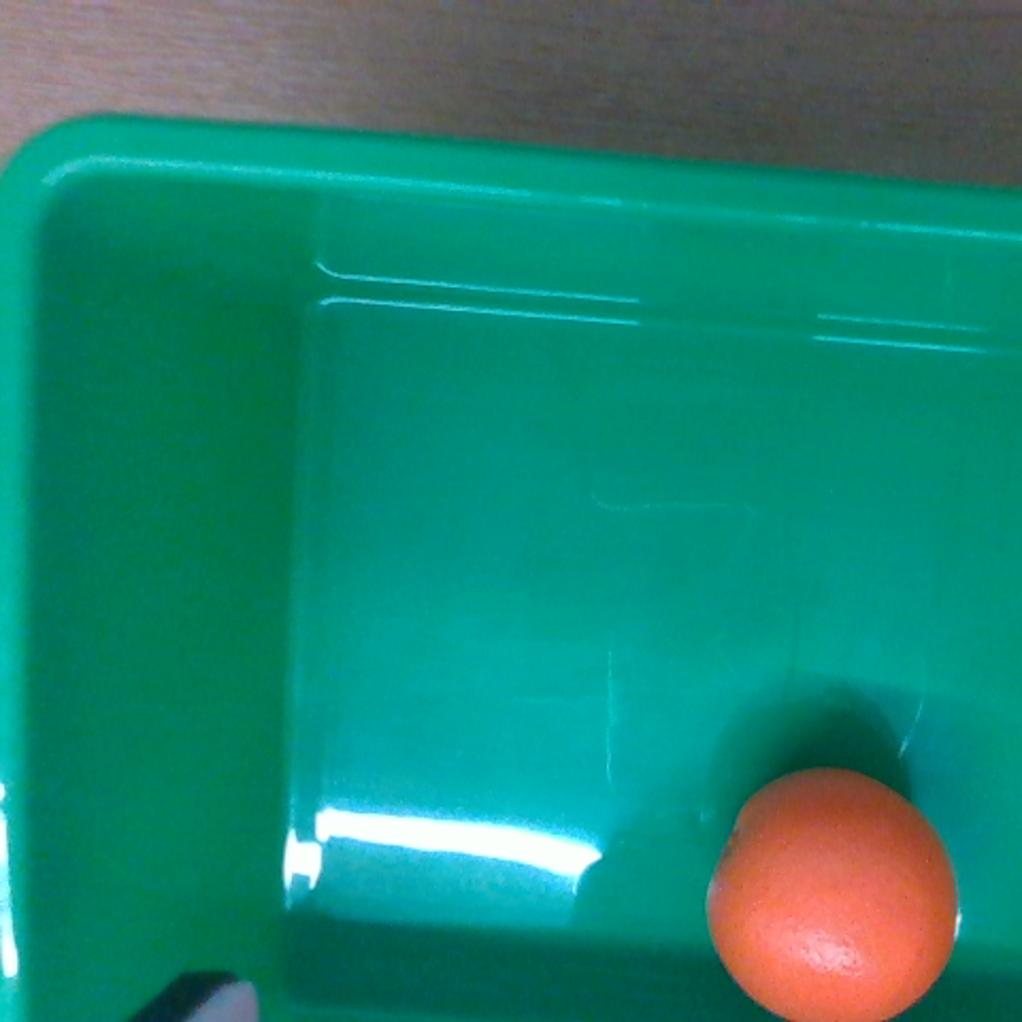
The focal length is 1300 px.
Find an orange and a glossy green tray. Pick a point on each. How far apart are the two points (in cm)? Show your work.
Orange: at (831, 905), depth ≈ 35.1 cm
Glossy green tray: at (484, 505), depth ≈ 39.7 cm
Difference across the image ≈ 14.8 cm
Depth difference = 39.7 − 35.1 = 4.6 cm
Straight-line distance = √(difference across the image² + depth difference²) = √(14.8² + 4.6²) = 15.5 cm
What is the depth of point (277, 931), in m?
0.414
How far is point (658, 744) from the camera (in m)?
0.412
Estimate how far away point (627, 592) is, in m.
0.403
